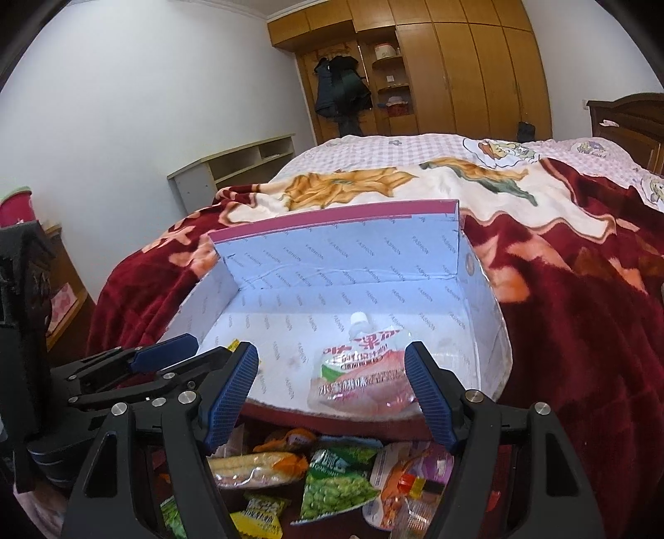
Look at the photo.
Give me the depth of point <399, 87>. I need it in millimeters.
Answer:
It's about 2321 mm away.
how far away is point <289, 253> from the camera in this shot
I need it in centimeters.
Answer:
27.3 cm, roughly.
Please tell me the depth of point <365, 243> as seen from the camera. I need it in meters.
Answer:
It's roughly 0.241 m from the lens.
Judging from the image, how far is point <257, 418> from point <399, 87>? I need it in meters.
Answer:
The distance is about 3.316 m.
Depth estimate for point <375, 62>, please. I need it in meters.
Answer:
Around 2.225 m.
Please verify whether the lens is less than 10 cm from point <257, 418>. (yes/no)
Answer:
No.
